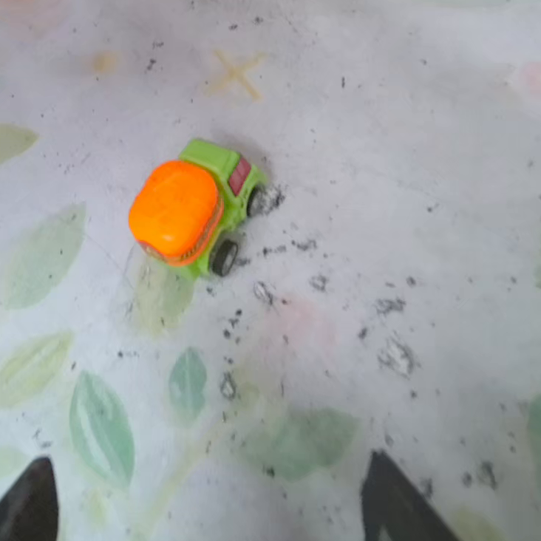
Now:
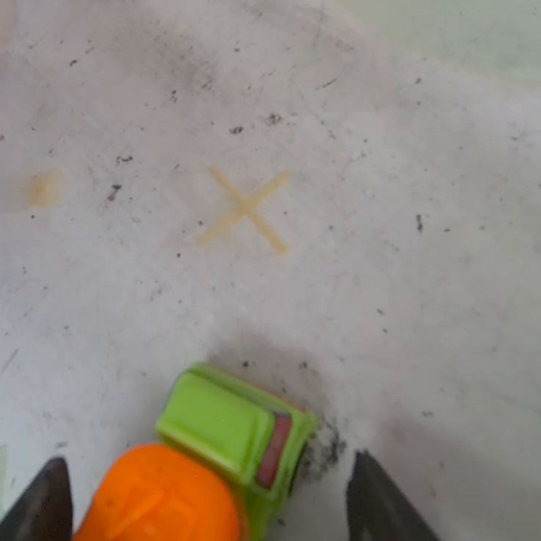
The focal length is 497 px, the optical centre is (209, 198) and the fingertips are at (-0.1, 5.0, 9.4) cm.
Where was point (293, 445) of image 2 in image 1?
[252, 179]
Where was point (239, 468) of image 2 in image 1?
[219, 171]
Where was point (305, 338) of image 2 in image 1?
[266, 145]
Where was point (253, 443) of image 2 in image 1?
[228, 162]
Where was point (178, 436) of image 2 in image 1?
[188, 158]
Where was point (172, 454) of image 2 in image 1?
[185, 162]
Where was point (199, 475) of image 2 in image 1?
[200, 167]
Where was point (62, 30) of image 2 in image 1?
out of view
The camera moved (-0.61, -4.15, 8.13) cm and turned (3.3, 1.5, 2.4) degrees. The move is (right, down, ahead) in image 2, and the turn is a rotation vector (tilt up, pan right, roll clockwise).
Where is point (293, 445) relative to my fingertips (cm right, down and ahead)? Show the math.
In image 1: (252, 179)
Lens distortion: small, but non-square pixels can throw off triangulation
Estimated depth ≈ 9.7 cm
Right of the camera ≈ 1.7 cm
Down from the camera ≈ 4.5 cm
Offset = (right, down, depth) - fingertips = (1.7, 4.5, 9.7) - (-0.1, 5.0, 9.4) = (1.8, -0.5, 0.3) cm
Would the fingertips close on that exact spot? yes
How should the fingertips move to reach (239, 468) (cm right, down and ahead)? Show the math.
In image 1: (219, 171)
Lens distortion: small, but non-square pixels can throw off triangulation
Estimated depth ≈ 8.5 cm
Right of the camera ≈ 0.5 cm
Down from the camera ≈ 4.3 cm
Offset = (right, down, depth) - fingertips = (0.5, 4.3, 8.5) - (-0.1, 5.0, 9.4) = (0.6, -0.7, -0.9) cm
Would the fingertips close on that exact spot? maybe
